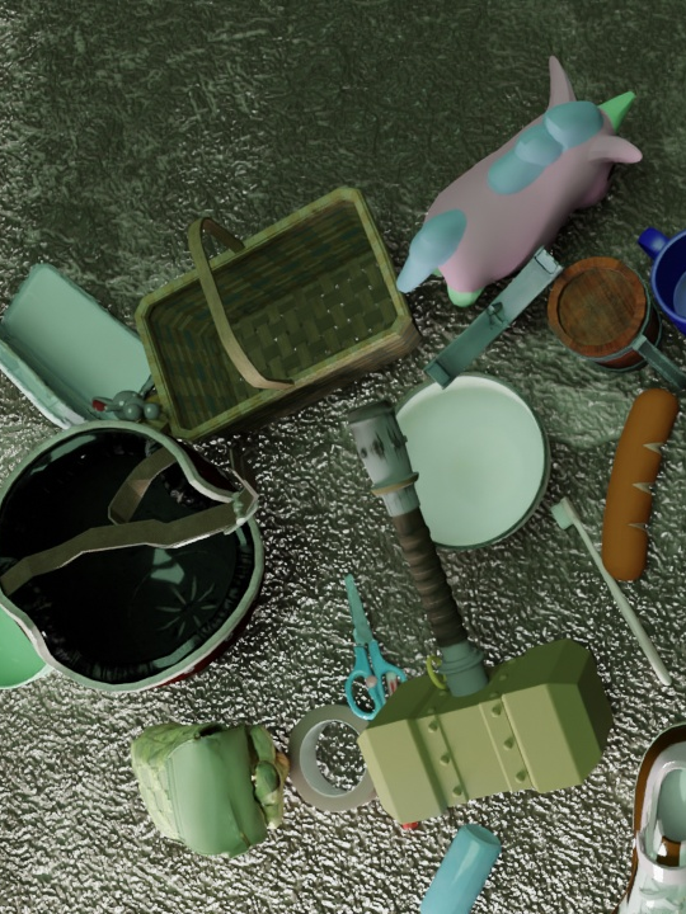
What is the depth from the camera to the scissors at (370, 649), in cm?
104.7
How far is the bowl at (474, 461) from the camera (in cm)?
101.1
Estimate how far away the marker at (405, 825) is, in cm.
103.6
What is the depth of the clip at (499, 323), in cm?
95.3
